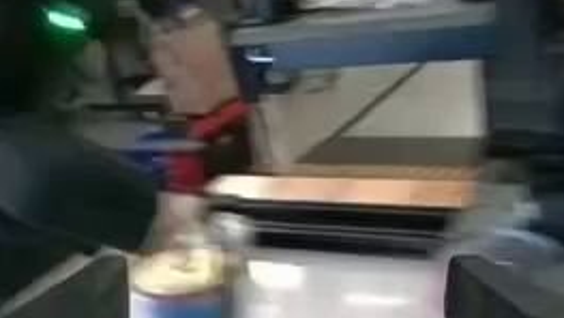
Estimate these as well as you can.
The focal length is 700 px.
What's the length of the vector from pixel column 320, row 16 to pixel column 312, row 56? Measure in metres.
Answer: Approximately 0.087m.
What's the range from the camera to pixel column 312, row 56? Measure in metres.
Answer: 1.058m.
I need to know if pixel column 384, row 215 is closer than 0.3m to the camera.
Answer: no
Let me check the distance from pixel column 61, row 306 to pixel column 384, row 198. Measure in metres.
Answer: Approximately 0.649m.
